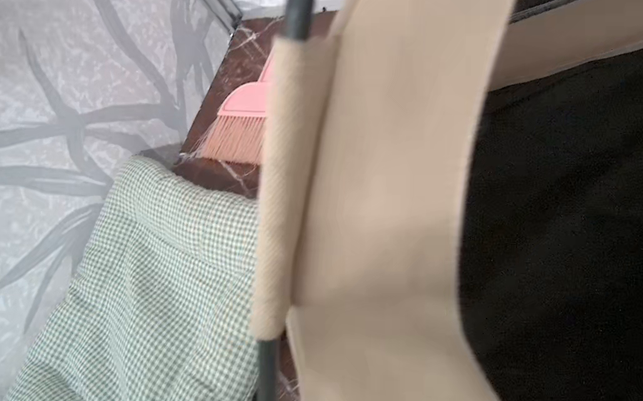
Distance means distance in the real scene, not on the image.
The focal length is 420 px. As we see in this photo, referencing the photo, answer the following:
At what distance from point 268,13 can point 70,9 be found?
0.908ft

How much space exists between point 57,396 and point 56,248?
18.2cm

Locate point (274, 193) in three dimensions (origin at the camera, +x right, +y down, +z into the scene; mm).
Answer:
(-11, -1, 98)

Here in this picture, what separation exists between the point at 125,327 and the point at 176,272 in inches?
3.11

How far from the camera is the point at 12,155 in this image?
0.505 m

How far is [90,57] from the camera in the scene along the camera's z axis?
0.560 meters

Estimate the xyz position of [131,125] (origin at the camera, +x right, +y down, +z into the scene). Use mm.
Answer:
(-286, -104, 623)

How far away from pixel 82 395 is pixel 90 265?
155 mm

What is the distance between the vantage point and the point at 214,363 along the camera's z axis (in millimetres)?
391

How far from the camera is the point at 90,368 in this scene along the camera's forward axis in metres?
0.490

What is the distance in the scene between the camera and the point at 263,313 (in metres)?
0.111

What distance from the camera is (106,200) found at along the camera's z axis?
58.9 centimetres

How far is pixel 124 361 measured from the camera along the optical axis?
0.457 m

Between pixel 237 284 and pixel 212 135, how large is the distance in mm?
246

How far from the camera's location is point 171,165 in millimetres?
681

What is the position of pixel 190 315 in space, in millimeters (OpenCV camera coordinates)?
(-146, 119, 466)

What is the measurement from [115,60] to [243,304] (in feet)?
1.313

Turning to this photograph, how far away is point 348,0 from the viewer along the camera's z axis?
3.49 inches
